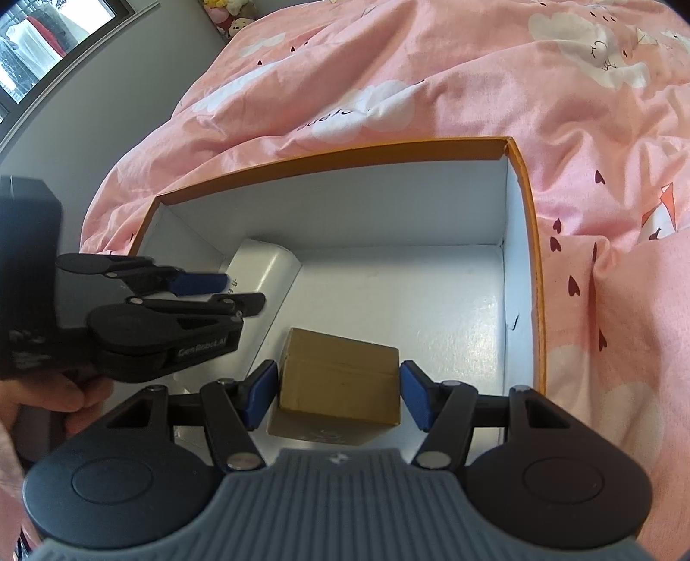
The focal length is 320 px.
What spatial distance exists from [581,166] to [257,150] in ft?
1.181

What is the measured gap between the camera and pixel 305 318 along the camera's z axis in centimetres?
28.1

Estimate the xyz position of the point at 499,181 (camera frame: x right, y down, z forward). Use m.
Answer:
(0.098, -0.068, 0.176)

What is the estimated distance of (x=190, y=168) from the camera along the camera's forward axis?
0.394 metres

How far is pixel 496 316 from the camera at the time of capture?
0.219 metres

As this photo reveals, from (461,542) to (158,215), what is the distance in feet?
1.039

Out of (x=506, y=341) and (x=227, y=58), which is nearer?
(x=506, y=341)

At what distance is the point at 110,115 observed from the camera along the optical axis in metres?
1.005

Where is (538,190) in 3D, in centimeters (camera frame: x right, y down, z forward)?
(17.4, -8.9, 23.6)

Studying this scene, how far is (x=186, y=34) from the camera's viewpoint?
1.194 meters

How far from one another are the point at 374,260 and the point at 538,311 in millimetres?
179

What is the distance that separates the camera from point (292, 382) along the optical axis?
0.125 meters

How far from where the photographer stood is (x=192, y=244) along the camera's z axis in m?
0.309

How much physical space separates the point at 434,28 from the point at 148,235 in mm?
379

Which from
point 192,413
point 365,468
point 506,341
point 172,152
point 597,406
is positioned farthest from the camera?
point 172,152

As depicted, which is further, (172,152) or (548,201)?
(172,152)

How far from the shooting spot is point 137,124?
114.7cm

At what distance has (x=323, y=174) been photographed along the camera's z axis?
0.206m

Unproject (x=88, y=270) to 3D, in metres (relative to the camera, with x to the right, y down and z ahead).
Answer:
(-0.156, -0.013, 0.155)

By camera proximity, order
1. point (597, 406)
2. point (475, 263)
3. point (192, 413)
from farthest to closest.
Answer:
point (475, 263) → point (597, 406) → point (192, 413)

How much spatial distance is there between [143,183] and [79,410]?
391 mm

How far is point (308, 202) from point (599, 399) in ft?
0.825

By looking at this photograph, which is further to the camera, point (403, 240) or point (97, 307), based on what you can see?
point (403, 240)
